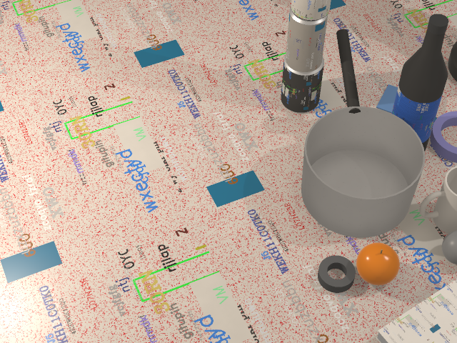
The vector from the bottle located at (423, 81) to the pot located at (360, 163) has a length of 0.2 m.
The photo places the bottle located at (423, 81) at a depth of 1.4 m.
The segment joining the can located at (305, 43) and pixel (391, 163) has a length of 0.3 m.
